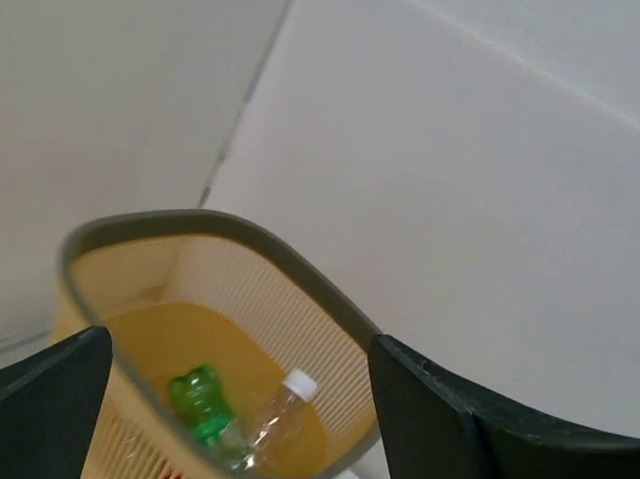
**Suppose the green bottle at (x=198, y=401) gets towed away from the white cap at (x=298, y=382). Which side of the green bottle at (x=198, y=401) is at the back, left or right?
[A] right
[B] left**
A

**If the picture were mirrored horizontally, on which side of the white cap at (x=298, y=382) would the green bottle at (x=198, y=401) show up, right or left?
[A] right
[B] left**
A

